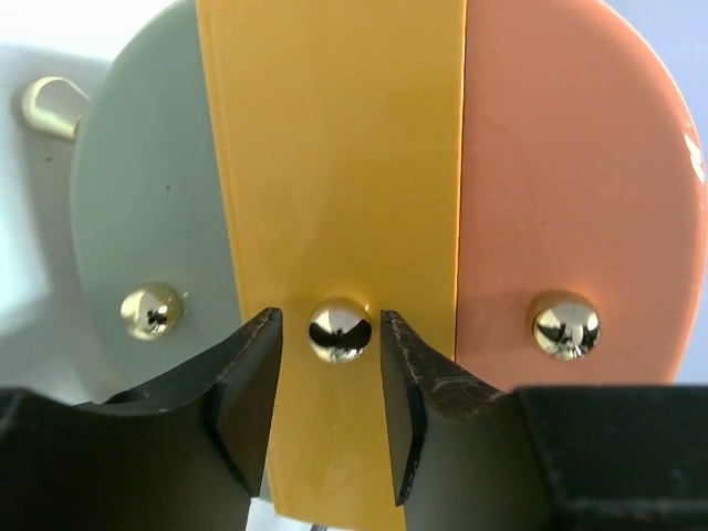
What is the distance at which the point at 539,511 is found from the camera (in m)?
0.036

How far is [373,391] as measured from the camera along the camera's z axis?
166mm

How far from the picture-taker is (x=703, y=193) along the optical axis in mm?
131

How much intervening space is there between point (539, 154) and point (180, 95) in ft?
0.391

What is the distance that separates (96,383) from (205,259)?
0.355 feet

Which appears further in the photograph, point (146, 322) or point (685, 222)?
point (146, 322)

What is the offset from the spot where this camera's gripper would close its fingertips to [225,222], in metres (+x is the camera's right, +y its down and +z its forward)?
(-0.039, -0.034, 0.010)

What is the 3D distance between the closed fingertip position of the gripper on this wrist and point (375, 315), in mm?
17

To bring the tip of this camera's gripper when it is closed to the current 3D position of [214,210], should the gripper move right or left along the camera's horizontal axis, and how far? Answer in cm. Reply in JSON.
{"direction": "left", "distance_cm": 4.3}

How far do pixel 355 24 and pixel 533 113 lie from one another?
0.195ft

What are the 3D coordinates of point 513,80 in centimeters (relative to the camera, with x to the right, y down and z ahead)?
(5.0, -5.7, 12.9)

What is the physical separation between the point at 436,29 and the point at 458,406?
106 millimetres

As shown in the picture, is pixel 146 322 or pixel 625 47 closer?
pixel 625 47

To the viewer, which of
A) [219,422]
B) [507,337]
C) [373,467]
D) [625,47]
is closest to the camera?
[219,422]

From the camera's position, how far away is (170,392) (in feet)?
0.251

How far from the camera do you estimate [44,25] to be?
0.619 feet

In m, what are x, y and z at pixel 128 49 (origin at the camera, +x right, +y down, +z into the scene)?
(-0.074, -0.075, 0.146)

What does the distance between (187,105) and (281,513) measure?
18.2cm

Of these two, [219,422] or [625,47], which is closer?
[219,422]

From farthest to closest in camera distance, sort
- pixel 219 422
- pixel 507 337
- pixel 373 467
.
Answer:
pixel 373 467 > pixel 507 337 > pixel 219 422

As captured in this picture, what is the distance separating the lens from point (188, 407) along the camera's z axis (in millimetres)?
65

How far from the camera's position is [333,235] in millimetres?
147

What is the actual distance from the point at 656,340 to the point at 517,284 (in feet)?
0.170

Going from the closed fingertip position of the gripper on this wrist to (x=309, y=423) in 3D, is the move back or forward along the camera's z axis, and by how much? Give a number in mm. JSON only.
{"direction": "forward", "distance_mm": 29}

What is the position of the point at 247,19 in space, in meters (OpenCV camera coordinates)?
(-0.029, -0.075, 0.129)

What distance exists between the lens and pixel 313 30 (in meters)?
0.127

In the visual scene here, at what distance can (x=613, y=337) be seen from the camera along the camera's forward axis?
0.147 metres
